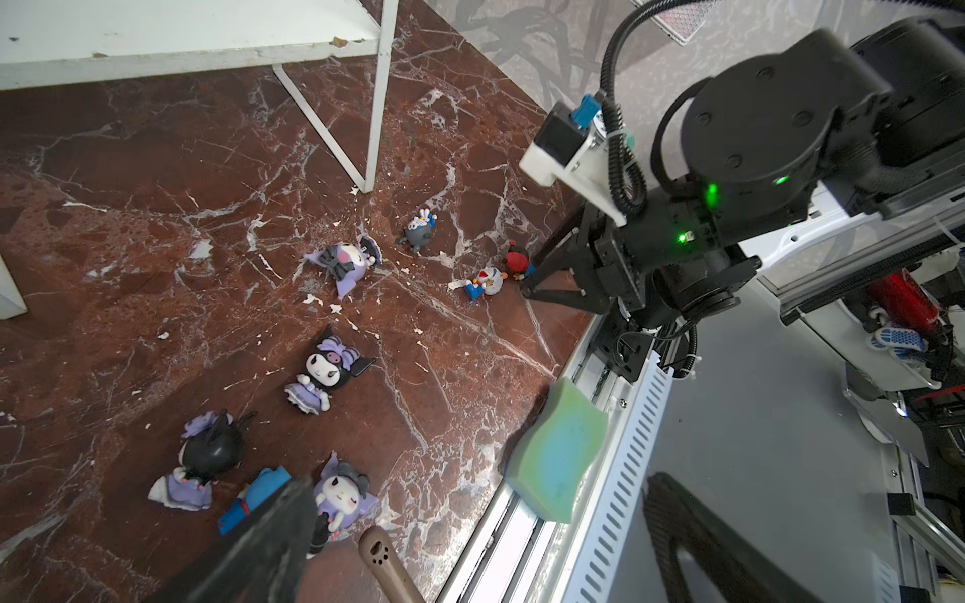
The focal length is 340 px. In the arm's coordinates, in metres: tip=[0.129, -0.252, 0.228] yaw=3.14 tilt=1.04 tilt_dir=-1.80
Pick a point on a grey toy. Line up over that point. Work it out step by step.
Grey toy: at (420, 229)
Where the gripper would land: (377, 508)
Error right in the picture ≈ 0.007 m
Error up in the picture ≈ 0.248 m
Picture right, in the arm's axes = (cos(yaw), sin(yaw)) = (cos(3.14), sin(3.14)) = (-1.000, 0.002)
Picture up, in the arm's axes = (-sin(yaw), cos(yaw)) = (-0.002, -1.000)
Move = error right × picture right + error up × picture up = 0.007 × (-1.000, 0.002) + 0.248 × (-0.002, -1.000) = (-0.007, -0.248) m
Target = tip + move = (0.129, -0.252) + (-0.007, -0.248) = (0.122, -0.500) m
Length of the move = √((-0.007)² + (-0.248)²) = 0.248 m
Lined up already (within 0.02 m)? 0.248 ≥ 0.02, so no
